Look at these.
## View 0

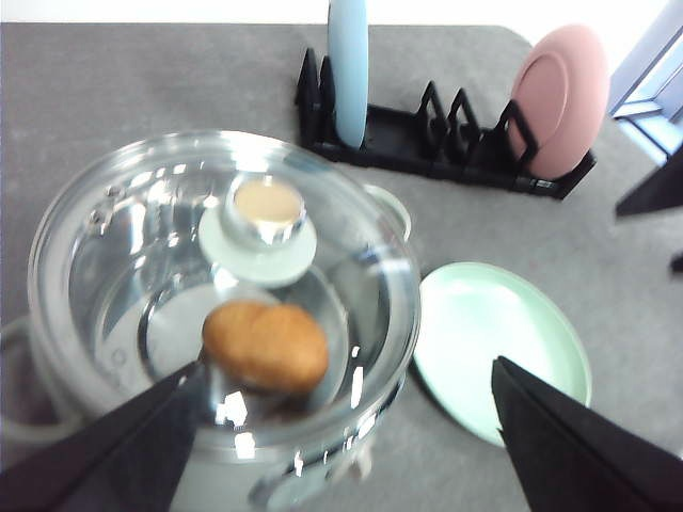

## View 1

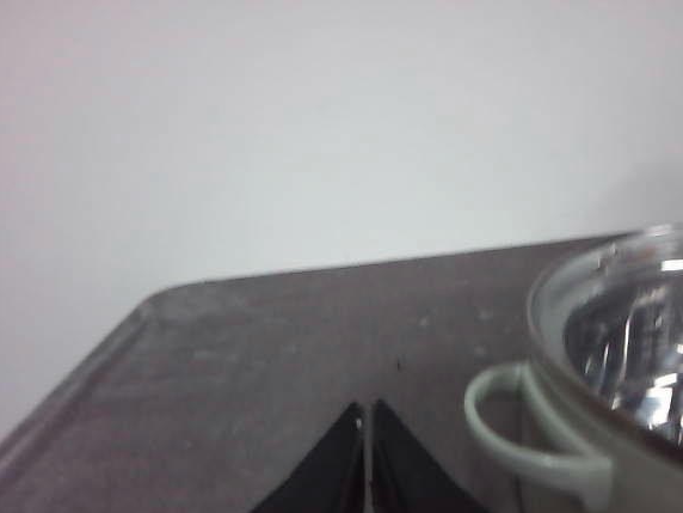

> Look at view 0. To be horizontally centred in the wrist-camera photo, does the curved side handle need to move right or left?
right
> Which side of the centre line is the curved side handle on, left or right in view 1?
right
